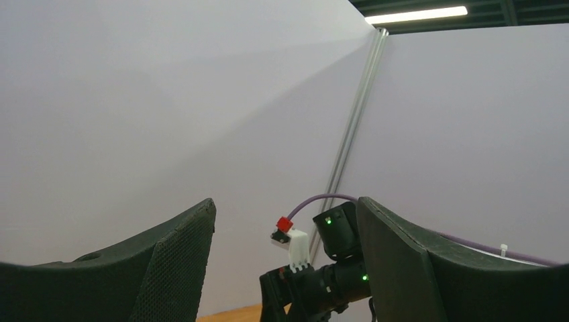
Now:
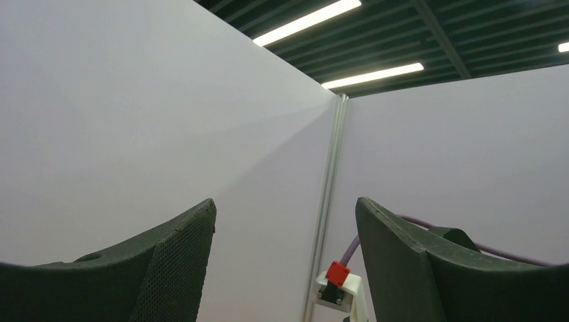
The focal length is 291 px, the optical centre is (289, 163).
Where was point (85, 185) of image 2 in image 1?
[95, 95]
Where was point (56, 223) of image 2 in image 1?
[64, 132]
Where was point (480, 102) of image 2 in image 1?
[546, 54]
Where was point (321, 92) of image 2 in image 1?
[360, 23]
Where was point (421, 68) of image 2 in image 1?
[465, 12]
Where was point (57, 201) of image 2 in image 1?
[64, 109]
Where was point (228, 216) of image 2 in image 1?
[245, 148]
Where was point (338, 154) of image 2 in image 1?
[366, 97]
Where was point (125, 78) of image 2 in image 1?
out of view
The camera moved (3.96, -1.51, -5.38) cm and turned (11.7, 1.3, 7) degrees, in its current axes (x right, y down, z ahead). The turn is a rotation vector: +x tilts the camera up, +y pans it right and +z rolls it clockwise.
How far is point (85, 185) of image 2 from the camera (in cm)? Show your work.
Match in image 1: (95, 95)
Lens distortion: small
Without the rotation = (95, 95) rotated by (-11.7, -1.3, -7) degrees = (86, 179)
Disparity in y = 179 - 185 = -6 px, too small to triangulate
Estimated depth: about 53.6 cm
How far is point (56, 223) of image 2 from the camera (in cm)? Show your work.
Match in image 1: (64, 132)
Lens distortion: small
Without the rotation = (64, 132) rotated by (-11.7, -1.3, -7) degrees = (53, 220)
Disparity in x = 53 - 56 = -3 px, too small to triangulate
Estimated depth: about 50.5 cm
